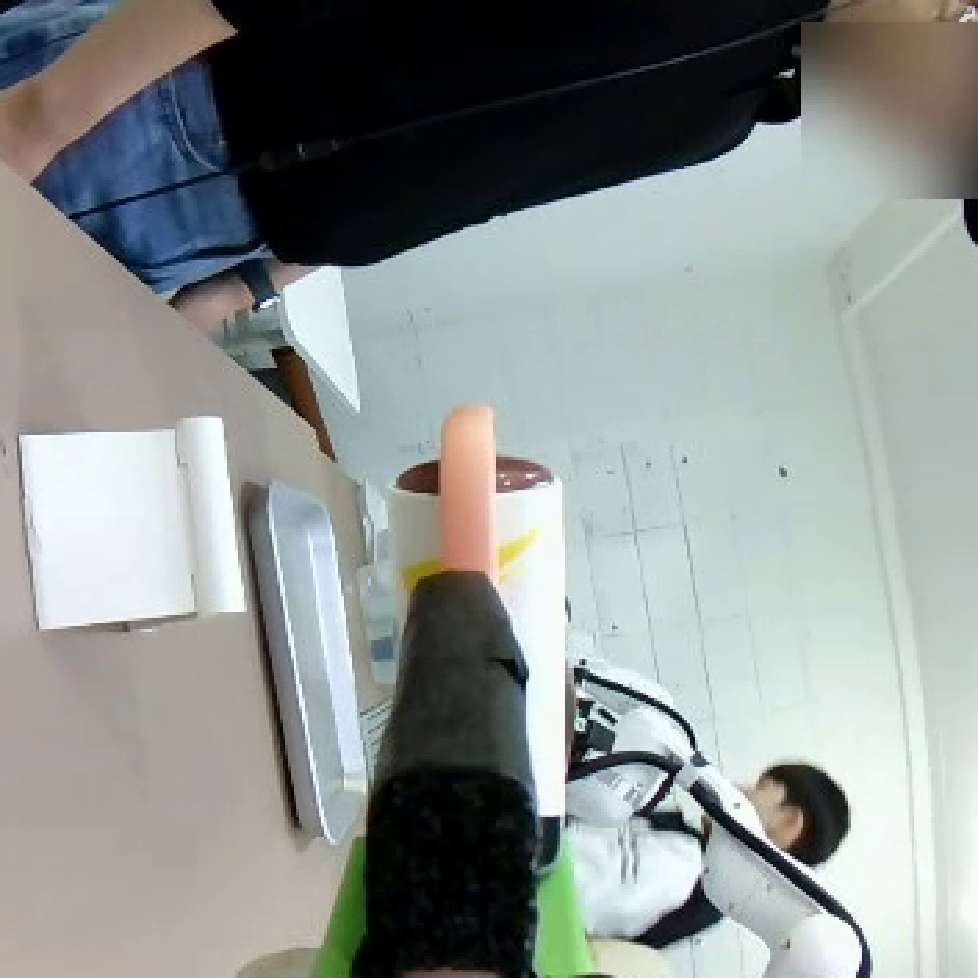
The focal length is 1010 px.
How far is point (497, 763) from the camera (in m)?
0.10
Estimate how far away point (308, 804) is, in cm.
91.2
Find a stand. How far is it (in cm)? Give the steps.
Position in the image: (112, 533)
Edge pixels: (26, 536), (235, 514)
Apparent span = √((235 - 26)² + (536 - 514)²) = 210 px
Physical span ≈ 11.2 cm
Depth = focal length · physical span / apparent span = 1010 · 11.2 / 210 = 53.9 cm
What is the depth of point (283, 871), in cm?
86.1
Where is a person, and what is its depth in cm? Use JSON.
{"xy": [458, 54], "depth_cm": 67.4}
